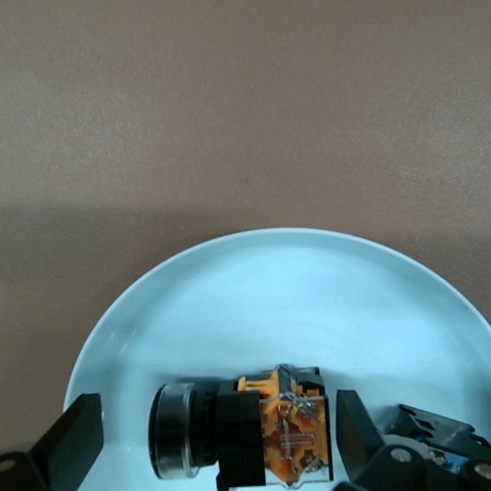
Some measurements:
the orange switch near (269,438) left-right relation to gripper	right
